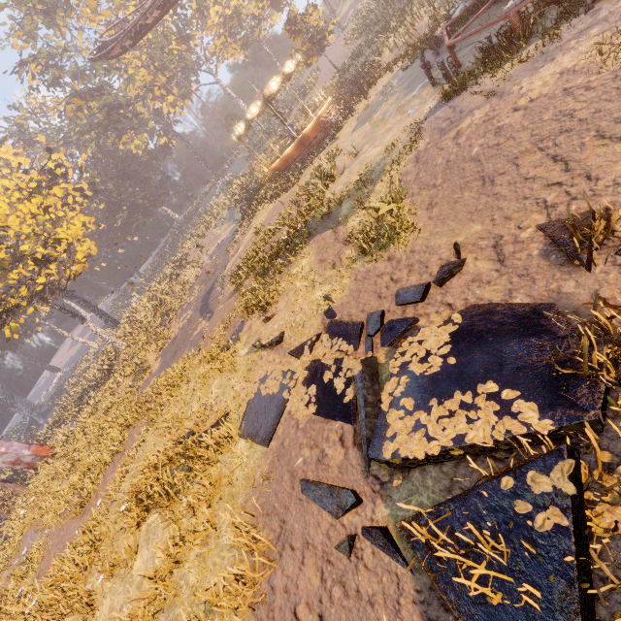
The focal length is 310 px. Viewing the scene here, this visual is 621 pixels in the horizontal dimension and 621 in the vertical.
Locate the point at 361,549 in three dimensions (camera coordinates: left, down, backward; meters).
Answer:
(-0.58, 2.73, -3.54)

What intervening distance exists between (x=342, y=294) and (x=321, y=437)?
3.49 metres

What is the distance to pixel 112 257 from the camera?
6650cm

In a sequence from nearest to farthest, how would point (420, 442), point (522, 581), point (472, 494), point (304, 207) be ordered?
point (522, 581)
point (472, 494)
point (420, 442)
point (304, 207)

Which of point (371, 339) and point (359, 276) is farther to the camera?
point (359, 276)

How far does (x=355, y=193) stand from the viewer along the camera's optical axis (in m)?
9.79

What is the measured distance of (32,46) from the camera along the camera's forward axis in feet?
153

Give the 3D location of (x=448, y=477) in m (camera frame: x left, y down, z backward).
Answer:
(-1.49, 1.80, -3.34)

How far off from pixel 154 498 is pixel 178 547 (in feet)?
5.40

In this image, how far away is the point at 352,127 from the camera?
18.1 m

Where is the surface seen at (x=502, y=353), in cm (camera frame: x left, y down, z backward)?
(-223, 50, -361)

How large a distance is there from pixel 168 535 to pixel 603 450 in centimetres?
733

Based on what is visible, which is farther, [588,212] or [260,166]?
[260,166]

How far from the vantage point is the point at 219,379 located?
887cm

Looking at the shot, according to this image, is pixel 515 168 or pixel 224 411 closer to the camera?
pixel 515 168

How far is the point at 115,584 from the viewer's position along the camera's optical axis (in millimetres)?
6379

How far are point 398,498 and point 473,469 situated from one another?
0.93 metres

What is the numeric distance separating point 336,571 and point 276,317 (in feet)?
19.5

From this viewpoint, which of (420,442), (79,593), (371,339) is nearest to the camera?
(420,442)

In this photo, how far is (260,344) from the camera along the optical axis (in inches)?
326

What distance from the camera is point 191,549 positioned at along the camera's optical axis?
5738mm

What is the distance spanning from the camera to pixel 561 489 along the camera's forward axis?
2.26 m

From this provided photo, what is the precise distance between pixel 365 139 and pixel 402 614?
15.7 m
